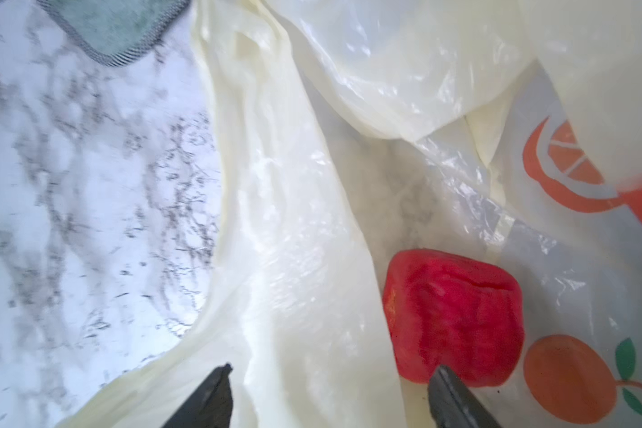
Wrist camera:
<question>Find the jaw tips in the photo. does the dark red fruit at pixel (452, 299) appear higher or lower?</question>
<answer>The dark red fruit at pixel (452, 299) is higher in the photo.</answer>
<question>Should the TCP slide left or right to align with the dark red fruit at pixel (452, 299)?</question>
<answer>I'd say right.</answer>
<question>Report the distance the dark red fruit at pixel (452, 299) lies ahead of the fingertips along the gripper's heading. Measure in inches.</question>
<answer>2.2 inches forward.</answer>
